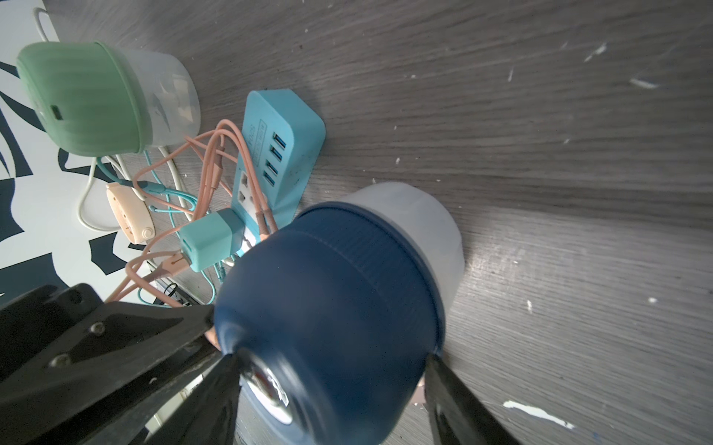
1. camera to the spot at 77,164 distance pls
Maybe 59.0 cm.
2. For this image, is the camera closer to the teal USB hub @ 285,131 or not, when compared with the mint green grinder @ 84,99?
Yes.
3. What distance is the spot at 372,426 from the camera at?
7.8 cm from the camera.
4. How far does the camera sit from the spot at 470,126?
Maybe 12.4 cm.
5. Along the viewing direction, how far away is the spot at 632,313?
It's roughly 11.0 cm from the lens.
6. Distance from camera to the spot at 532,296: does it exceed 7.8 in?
No.
